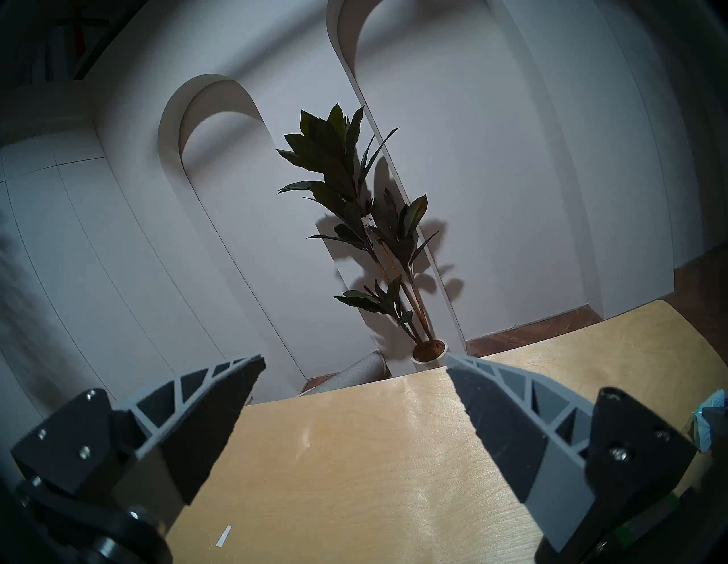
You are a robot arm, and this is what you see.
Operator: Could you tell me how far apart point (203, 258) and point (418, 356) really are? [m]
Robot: approx 1.513 m
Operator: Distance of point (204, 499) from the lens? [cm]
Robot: About 49.8 cm from the camera.
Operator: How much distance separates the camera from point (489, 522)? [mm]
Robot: Roughly 274 mm from the viewpoint.
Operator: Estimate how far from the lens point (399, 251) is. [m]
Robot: Roughly 1.359 m from the viewpoint.
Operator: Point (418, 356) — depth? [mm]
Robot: Roughly 1535 mm from the viewpoint.
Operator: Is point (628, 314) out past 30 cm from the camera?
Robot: yes
